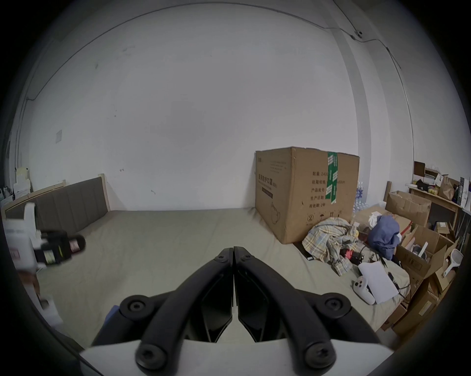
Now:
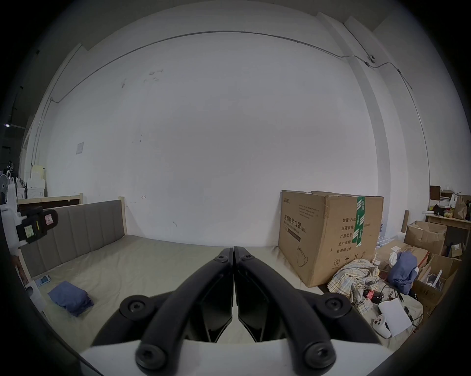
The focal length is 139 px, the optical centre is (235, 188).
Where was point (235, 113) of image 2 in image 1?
[207, 78]
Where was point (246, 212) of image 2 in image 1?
[221, 174]
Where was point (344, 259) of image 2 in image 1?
[318, 216]
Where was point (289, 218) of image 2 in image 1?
[263, 176]
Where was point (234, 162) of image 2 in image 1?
[206, 125]
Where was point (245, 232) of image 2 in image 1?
[221, 194]
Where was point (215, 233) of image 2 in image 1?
[192, 197]
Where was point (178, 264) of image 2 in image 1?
[156, 228]
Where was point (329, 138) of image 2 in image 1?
[305, 102]
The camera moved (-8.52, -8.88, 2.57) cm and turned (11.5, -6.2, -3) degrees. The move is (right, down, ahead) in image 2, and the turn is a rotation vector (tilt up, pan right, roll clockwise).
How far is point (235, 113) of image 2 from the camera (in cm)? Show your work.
Same point in image 1: (207, 78)
Lens distortion: too large to triangulate
Estimated depth ≈ 113.5 cm
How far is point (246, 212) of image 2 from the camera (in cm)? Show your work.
Same point in image 1: (221, 174)
Lens distortion: small
Corrected for the turn = (221, 174) rotated by (-11.5, 6.2, 3) degrees = (236, 202)
Parallax in x = 236 - 246 = -10 px
Pixels from centre = 236 - 235 = 1 px
Depth = (focal length × move right - pixels from centre × move ahead) / parallax = (139 × (-8.52) - 1 × 2.57) / (-10) = (-1184.28 - 2.57) / (-10) = -1186.85 / (-10) = 118.7 cm
